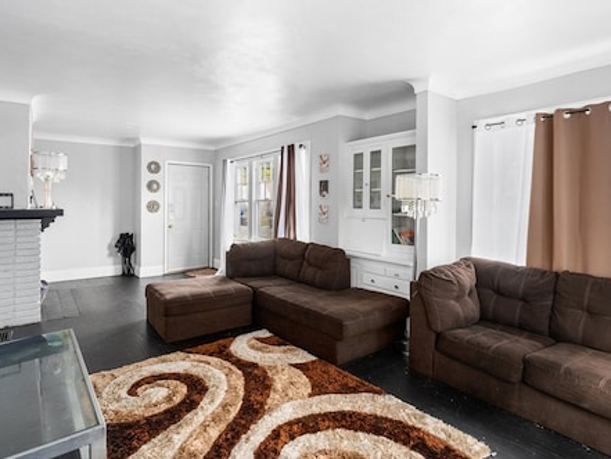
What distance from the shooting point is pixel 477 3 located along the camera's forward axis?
2.15 metres

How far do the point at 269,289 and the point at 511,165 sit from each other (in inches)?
103

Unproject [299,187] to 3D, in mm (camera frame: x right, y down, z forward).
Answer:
(-70, -571, 5211)

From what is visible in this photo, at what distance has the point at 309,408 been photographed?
2488 mm

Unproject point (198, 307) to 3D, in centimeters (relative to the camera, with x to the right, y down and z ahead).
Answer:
(-104, 76, 382)

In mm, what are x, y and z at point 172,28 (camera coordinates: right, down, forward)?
(-880, -1334, 2525)

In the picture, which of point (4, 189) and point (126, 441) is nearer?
point (126, 441)

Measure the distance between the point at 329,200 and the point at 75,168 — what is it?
4.79 metres

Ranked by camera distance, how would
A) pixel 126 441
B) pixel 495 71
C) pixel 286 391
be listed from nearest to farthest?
pixel 126 441
pixel 286 391
pixel 495 71

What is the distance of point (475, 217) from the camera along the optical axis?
354 centimetres

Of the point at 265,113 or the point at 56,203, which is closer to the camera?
the point at 265,113

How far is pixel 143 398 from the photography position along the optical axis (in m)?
2.62

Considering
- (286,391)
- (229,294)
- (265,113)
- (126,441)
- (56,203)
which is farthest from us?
(56,203)

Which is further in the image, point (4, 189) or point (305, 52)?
point (4, 189)

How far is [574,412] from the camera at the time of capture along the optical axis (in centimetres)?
218

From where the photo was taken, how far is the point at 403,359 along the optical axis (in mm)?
3294

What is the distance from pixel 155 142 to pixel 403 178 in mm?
5162

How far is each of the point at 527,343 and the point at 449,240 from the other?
1334mm

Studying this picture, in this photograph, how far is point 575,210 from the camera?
2.91 metres

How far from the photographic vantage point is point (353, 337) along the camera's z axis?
3.23m

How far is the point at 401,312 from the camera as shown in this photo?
351cm

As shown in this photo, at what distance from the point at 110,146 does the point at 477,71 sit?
6.31 metres

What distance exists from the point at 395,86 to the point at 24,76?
3.51 m
